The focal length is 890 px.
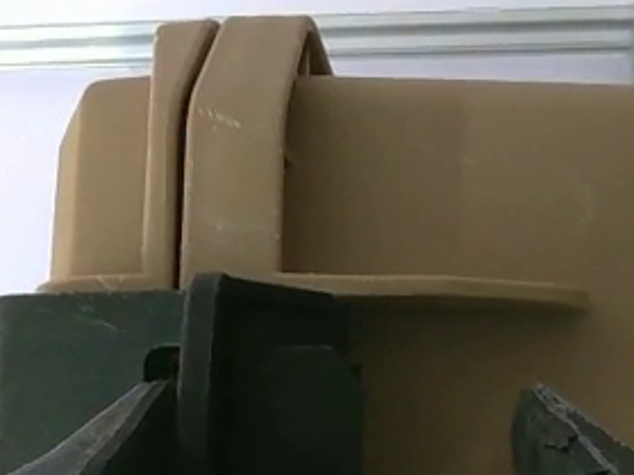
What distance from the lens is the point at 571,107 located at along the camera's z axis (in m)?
0.20

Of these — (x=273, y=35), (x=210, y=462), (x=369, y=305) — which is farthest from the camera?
(x=273, y=35)

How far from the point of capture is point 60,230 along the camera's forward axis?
0.21 m

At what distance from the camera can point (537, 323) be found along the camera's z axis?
0.18 metres

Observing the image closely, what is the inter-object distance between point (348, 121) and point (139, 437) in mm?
93

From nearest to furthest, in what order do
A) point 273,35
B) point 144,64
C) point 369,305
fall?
point 369,305 < point 273,35 < point 144,64

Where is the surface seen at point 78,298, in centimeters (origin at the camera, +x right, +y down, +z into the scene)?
(-4.4, 1.2, 16.6)

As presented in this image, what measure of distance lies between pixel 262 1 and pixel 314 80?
1.748 ft

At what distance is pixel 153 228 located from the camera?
0.586ft

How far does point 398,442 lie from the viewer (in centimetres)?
17.5

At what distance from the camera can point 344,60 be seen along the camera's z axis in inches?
29.45

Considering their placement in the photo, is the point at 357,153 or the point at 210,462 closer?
the point at 210,462

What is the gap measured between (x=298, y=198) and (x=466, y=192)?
0.04m

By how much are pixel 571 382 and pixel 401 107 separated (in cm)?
7.0

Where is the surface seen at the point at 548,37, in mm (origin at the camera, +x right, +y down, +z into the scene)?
(185, -159, 715)

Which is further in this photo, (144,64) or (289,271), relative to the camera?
(144,64)

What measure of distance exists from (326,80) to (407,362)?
6.6 centimetres

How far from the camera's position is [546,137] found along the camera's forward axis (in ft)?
0.64

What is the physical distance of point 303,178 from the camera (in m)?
0.19

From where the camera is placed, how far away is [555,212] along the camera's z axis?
0.19 meters

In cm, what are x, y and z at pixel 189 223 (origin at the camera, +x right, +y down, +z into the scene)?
(-2.5, -0.2, 17.5)
